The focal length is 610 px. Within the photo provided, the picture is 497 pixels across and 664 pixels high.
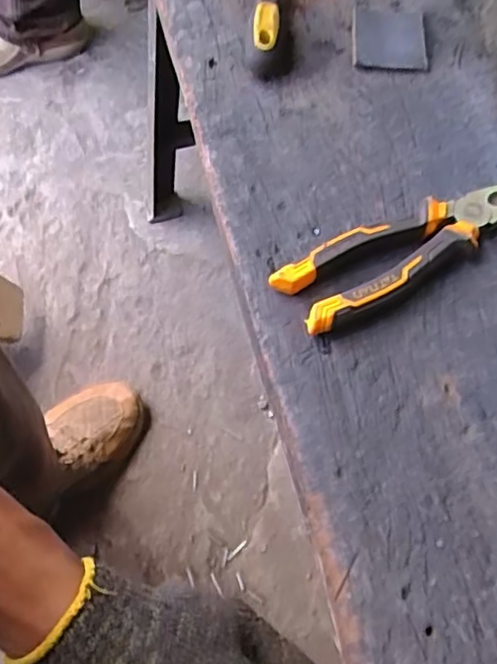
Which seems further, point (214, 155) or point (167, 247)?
point (167, 247)

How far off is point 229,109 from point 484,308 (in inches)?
9.49

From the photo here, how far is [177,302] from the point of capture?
2.838 feet

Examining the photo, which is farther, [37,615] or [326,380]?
[326,380]

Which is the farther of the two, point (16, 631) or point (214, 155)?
point (214, 155)

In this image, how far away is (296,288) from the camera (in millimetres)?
396

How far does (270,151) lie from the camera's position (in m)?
0.453

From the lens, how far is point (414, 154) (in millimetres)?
451

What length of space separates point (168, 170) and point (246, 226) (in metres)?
0.497

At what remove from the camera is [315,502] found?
0.350m

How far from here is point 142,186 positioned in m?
0.929

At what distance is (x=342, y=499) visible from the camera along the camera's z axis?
1.136 ft

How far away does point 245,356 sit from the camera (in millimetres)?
826

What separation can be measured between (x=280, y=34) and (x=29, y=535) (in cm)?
39.9

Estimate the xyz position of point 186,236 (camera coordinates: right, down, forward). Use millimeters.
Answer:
(-91, -140, 900)

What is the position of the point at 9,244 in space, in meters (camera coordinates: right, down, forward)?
(-0.354, -0.130, 0.909)

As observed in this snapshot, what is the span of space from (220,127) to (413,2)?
204 millimetres

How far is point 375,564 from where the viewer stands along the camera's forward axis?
332 mm

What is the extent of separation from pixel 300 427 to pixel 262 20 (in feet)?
1.034

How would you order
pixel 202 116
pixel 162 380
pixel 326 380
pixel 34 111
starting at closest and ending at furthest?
1. pixel 326 380
2. pixel 202 116
3. pixel 162 380
4. pixel 34 111

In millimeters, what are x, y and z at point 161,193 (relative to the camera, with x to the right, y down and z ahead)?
(-129, -206, 914)

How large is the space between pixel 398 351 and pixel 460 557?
0.416 feet

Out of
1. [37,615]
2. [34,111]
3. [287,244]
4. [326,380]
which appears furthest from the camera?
[34,111]
